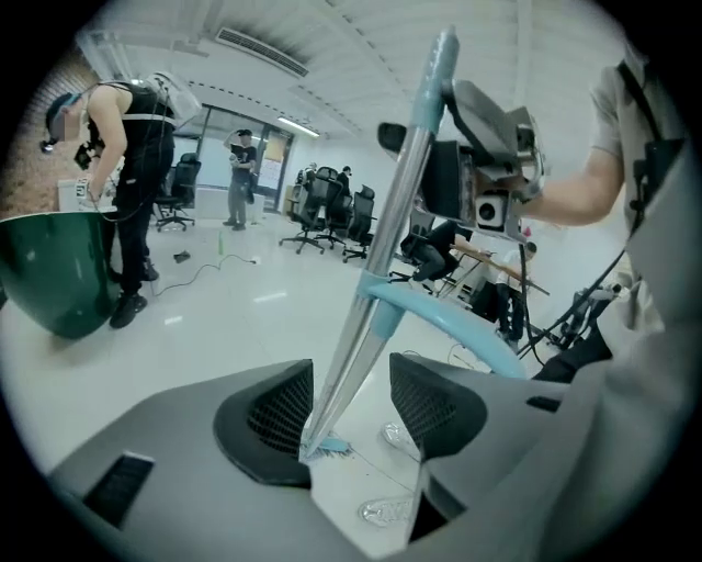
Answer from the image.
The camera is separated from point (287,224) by 378 cm.
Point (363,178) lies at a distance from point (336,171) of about 236 cm.
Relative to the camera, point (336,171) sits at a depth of 185 cm.
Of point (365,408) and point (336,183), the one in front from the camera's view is point (365,408).
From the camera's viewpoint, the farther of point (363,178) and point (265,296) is point (363,178).
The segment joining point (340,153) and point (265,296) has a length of 467 cm.
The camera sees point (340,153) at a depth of 400 cm.
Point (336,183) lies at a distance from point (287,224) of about 229 cm.
